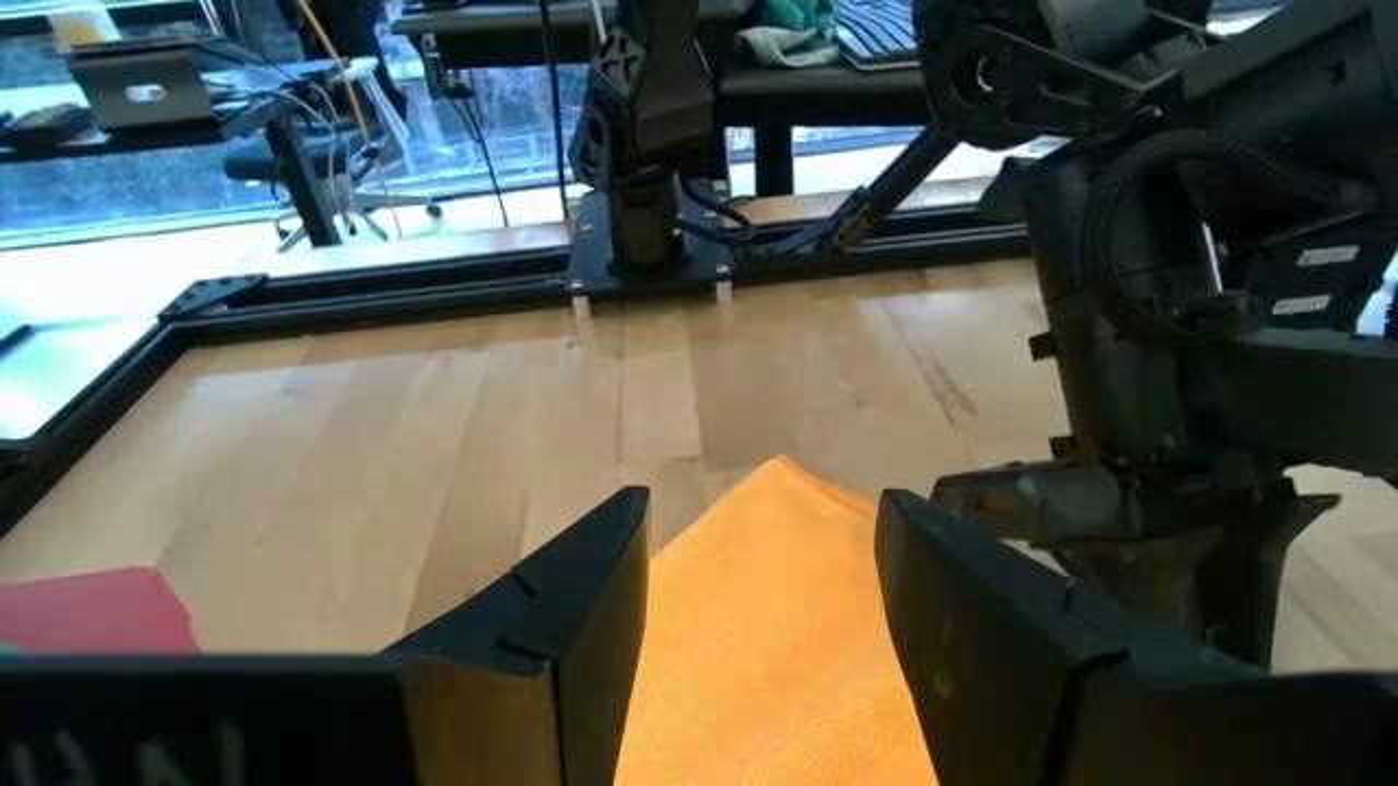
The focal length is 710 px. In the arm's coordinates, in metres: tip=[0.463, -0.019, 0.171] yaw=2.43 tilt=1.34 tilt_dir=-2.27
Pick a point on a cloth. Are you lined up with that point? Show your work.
Cloth: pixel (769, 697)
Going straight down, the gripper lands: below the picture
Gap right in the picture ≈ 0.001 m
Gap up in the picture ≈ 0.084 m
Picture right, in the arm's axes = (cos(yaw), sin(yaw)) = (cos(2.43), sin(2.43)) = (-0.757, 0.653)
Picture up, in the arm's axes = (-sin(yaw), cos(yaw)) = (-0.653, -0.757)
Move = gap right * picture right + gap up * picture up = 0.001 * (-0.757, 0.653) + 0.084 * (-0.653, -0.757) = (-0.056, -0.063) m
New position = tip + move = (0.463, -0.019) + (-0.056, -0.063) = (0.407, -0.082) m
Distance to move = sqrt((-0.056)^2 + (-0.063)^2) = 0.084 m
Lined up (within 0.02 m)? 0.084 >= 0.02, so no
